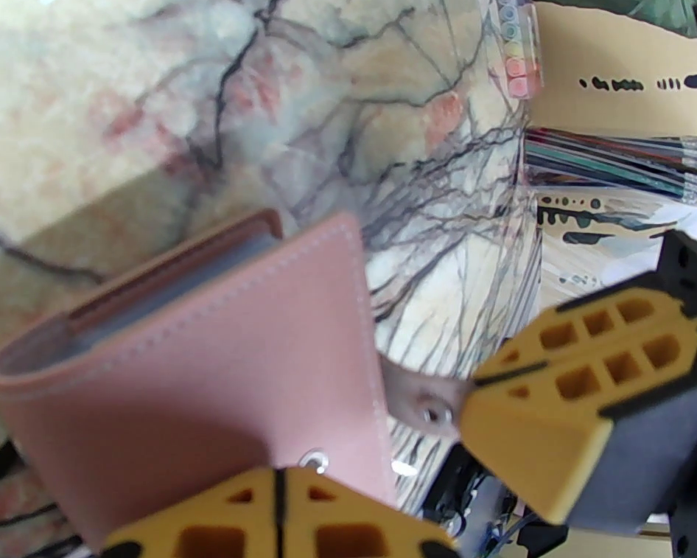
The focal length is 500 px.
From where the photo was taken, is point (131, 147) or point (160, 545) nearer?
point (160, 545)

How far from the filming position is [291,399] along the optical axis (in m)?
0.091

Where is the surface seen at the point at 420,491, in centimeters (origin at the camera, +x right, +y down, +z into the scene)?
(4.7, 13.0, 27.8)

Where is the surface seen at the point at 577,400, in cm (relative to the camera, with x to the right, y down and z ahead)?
(5.2, 2.7, 9.7)

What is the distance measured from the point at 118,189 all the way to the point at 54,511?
0.066 metres

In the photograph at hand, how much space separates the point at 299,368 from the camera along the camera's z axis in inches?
3.58

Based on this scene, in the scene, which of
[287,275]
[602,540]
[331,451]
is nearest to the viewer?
[287,275]

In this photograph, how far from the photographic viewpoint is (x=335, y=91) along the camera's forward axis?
0.467 feet

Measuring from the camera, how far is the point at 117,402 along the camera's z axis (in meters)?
0.064

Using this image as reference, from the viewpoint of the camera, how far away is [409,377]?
0.123 meters

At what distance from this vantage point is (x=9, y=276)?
6.5cm

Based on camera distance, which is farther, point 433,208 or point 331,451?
point 433,208

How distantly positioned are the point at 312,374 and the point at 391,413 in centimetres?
4.3

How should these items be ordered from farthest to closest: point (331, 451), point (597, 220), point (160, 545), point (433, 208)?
point (597, 220)
point (433, 208)
point (331, 451)
point (160, 545)

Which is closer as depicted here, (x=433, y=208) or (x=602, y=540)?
(x=433, y=208)

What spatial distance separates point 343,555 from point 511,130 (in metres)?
0.370

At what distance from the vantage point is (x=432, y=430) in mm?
124

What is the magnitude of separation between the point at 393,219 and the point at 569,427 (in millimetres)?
113

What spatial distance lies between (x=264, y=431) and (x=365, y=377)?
0.097ft

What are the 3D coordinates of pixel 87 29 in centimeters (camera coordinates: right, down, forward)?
(-4.5, -4.4, 7.0)

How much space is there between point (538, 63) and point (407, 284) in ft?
1.112

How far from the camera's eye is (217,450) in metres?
0.080

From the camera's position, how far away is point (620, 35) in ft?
1.410
